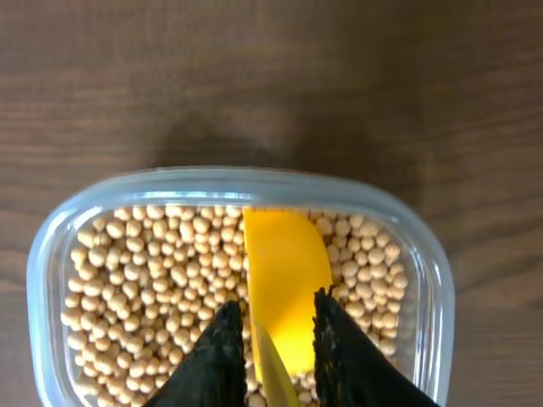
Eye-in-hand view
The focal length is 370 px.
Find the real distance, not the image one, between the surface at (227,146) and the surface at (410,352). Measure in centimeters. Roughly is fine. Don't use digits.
thirteen centimetres
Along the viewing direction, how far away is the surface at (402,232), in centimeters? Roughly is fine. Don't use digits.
thirteen centimetres
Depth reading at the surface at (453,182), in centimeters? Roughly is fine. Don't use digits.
nineteen centimetres
